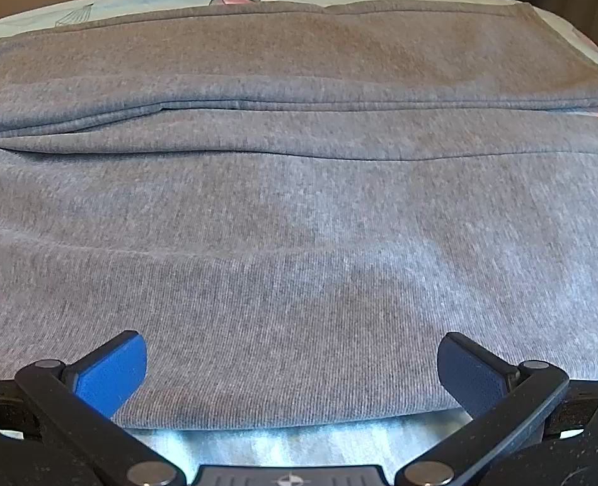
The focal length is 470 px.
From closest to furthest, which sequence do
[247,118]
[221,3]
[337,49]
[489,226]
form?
[489,226] → [247,118] → [337,49] → [221,3]

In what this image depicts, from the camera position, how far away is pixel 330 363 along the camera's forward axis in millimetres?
222

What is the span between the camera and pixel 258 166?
319mm

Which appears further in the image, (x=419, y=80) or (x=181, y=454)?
(x=419, y=80)

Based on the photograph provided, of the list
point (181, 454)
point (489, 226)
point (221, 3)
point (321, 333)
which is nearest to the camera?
point (181, 454)

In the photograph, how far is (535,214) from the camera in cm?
29.0

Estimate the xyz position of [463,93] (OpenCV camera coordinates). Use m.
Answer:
(0.143, -0.128, 0.378)

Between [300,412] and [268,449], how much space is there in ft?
0.076

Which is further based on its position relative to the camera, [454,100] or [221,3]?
[221,3]

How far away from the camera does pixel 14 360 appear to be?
0.217 metres

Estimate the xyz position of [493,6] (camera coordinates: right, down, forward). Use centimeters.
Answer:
(26.7, -32.0, 54.9)

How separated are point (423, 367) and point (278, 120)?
217mm

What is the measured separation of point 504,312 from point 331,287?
0.315 feet

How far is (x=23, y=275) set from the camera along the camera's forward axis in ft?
0.828

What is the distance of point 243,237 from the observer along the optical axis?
280 millimetres

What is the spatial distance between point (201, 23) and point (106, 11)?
157 mm

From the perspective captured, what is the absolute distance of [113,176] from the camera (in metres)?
0.317

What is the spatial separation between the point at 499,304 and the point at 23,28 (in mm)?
644

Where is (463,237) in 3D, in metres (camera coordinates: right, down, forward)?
(0.100, -0.003, 0.276)

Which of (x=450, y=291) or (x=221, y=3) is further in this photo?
(x=221, y=3)

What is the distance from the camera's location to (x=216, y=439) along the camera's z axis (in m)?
0.204

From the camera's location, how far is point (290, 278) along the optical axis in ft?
0.835

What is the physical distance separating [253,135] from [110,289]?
14.9 centimetres
